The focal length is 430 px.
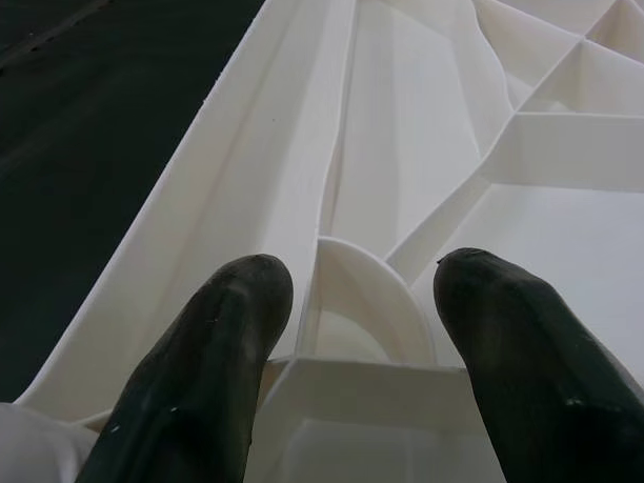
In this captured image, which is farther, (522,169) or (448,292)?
(522,169)

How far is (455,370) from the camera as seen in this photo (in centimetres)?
9.8

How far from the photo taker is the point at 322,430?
112mm

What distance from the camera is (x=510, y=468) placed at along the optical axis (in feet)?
0.23

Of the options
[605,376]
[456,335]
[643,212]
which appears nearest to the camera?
[605,376]

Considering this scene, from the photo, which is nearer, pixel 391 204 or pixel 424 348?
pixel 424 348

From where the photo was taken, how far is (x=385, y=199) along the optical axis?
171 millimetres

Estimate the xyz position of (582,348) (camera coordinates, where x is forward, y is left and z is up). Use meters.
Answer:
(0.062, -0.038, -0.016)

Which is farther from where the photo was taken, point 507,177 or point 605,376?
point 507,177

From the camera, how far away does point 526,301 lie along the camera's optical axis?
7.1cm

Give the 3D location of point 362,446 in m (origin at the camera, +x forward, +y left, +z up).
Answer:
(0.111, -0.011, -0.053)

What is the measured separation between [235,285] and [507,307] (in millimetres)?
48

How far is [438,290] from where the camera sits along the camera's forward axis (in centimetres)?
9.9

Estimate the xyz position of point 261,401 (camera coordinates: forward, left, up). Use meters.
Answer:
(0.101, 0.014, -0.038)

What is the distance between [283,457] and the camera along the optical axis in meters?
0.11

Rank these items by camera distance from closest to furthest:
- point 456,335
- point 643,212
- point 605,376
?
point 605,376 → point 456,335 → point 643,212

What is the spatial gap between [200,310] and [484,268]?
5.4 centimetres

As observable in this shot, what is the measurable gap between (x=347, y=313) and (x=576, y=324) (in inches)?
2.76

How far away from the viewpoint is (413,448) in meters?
0.11

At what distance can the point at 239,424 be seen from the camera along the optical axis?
67mm

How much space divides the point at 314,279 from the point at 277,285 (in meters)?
0.04

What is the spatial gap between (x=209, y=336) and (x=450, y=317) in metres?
0.05
